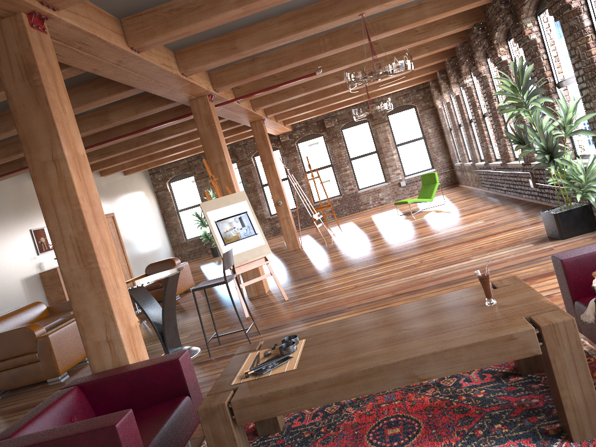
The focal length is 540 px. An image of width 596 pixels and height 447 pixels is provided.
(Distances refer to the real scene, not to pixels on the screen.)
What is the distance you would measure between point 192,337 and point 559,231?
14.6ft

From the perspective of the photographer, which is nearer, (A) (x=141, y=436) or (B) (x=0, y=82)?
(A) (x=141, y=436)

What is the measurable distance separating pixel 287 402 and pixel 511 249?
15.2 ft

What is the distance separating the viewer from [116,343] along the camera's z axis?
12.3ft

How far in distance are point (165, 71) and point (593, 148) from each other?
5.25 metres

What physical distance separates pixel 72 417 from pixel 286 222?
9251 mm

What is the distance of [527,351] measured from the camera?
239 centimetres

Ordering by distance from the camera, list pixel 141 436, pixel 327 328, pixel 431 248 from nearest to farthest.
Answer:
pixel 141 436
pixel 327 328
pixel 431 248

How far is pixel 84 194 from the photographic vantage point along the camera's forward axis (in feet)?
12.3

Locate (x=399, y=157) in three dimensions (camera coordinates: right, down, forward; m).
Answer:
(3.16, -2.05, 16.88)

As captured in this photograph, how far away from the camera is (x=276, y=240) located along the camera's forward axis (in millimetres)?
16449

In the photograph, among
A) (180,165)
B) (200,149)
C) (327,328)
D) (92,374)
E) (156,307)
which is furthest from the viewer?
(180,165)

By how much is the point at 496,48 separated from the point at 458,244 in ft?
11.3

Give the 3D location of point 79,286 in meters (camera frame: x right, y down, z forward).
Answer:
(-1.50, 0.43, 3.74)

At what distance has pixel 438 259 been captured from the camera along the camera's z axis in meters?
7.01

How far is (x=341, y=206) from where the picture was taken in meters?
17.1

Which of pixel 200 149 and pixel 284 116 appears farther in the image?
pixel 200 149

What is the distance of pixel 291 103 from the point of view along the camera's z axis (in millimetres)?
12153

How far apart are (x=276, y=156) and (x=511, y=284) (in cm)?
1461

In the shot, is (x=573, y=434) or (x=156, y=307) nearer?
(x=573, y=434)

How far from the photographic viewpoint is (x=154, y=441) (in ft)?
9.51

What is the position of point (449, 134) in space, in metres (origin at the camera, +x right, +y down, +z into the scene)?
(4.48, -2.63, 15.97)

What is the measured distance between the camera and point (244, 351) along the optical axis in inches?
132
